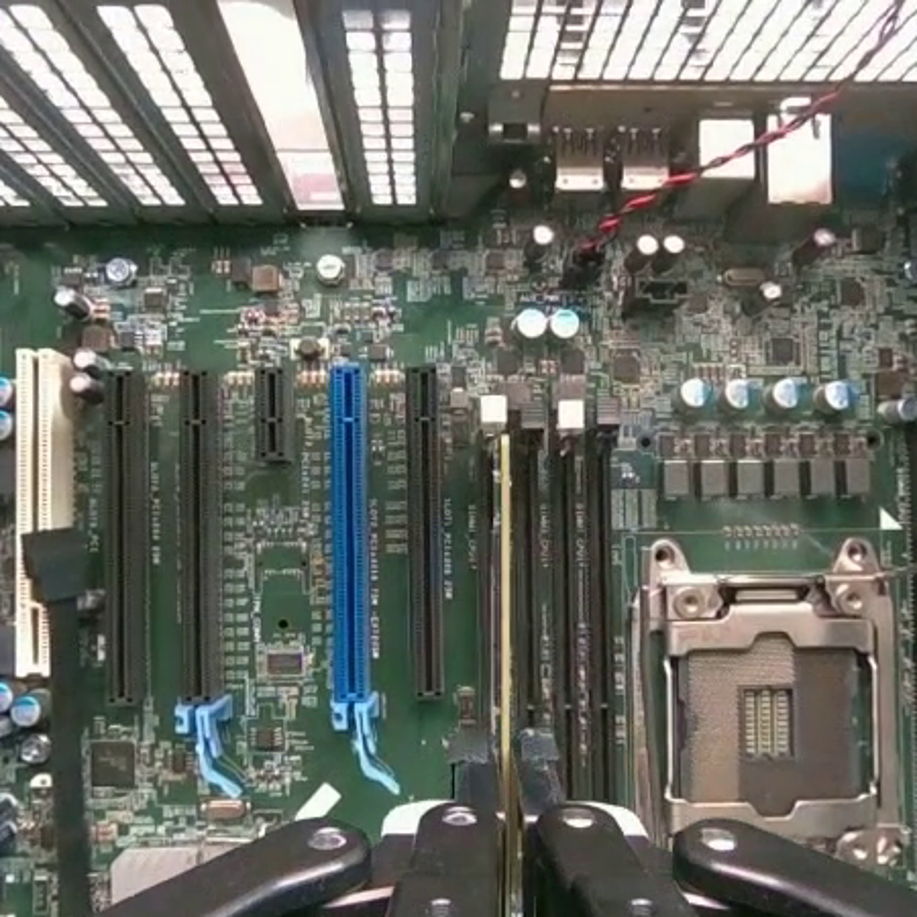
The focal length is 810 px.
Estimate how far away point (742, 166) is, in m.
0.20
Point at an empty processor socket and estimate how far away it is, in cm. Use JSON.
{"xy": [761, 695], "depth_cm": 22.6}
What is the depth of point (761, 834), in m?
0.10
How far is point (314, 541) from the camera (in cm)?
22.6
